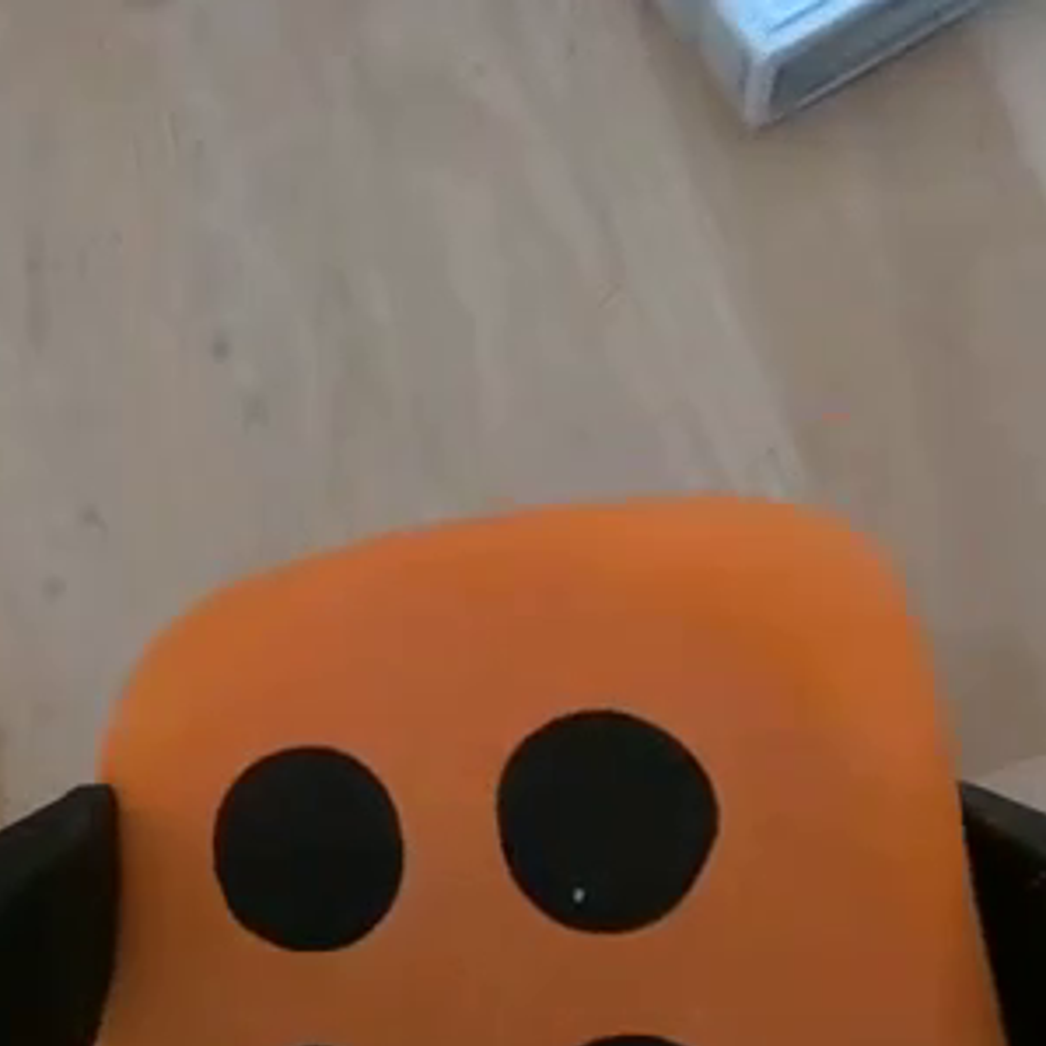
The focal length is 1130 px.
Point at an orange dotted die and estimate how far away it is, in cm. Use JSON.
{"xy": [554, 998], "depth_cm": 8.3}
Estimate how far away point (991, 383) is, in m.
0.147
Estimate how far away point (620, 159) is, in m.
0.157
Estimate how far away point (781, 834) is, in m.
0.080
